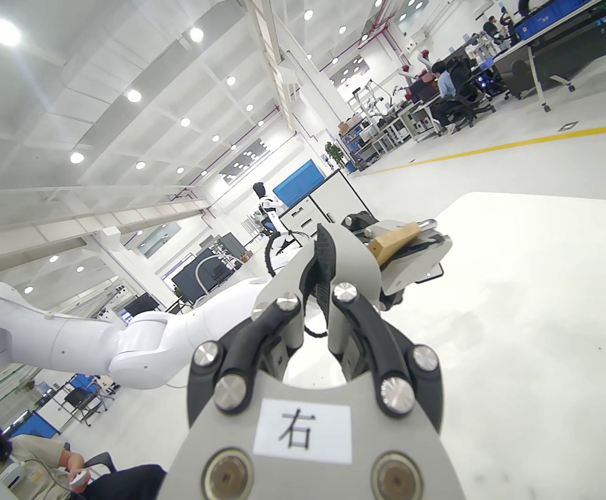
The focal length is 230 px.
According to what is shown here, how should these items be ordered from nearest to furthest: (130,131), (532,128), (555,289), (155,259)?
(555,289) < (532,128) < (130,131) < (155,259)

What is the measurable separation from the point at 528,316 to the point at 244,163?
7.229 metres

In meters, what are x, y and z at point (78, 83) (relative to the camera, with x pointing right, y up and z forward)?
(-3.088, 2.055, 2.745)

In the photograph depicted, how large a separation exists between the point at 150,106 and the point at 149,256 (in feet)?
14.104

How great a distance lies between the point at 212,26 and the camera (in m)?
3.442

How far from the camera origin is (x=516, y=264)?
31.5 cm

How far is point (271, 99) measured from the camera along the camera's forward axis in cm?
639.6

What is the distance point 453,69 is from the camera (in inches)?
148.87

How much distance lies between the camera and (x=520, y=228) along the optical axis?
35.8 centimetres

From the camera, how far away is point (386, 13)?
570.5 cm

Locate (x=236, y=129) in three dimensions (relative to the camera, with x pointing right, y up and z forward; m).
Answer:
(-1.965, 3.073, 6.445)

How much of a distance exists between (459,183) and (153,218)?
699.3 centimetres

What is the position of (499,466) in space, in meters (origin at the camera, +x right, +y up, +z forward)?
(0.166, -0.199, 0.169)

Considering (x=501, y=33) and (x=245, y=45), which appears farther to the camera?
(x=245, y=45)

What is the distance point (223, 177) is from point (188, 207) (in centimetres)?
140.9

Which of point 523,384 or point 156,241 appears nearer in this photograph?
point 523,384

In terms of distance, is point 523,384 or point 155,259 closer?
point 523,384

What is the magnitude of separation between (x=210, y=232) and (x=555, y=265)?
23.613 feet

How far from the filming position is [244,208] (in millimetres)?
6748

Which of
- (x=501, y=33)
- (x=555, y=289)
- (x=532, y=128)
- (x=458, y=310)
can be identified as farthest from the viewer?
(x=501, y=33)

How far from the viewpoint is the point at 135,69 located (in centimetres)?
315.4

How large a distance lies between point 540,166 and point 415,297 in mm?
2207

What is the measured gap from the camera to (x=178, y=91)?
13.644 feet
